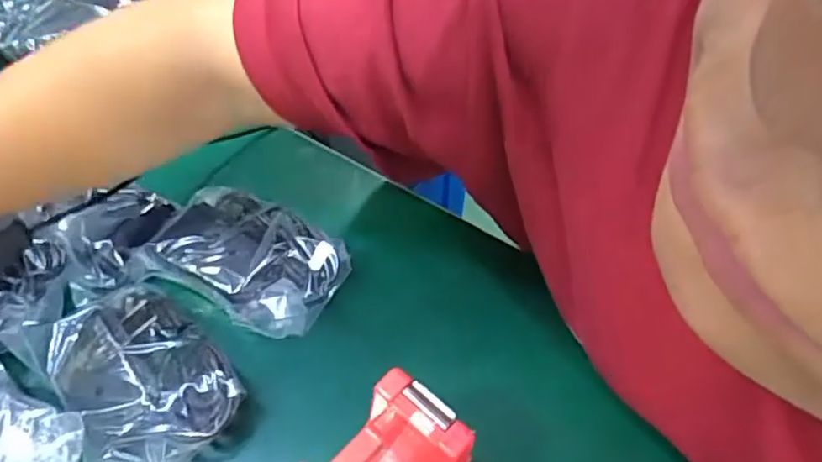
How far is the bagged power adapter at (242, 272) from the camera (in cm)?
38.1
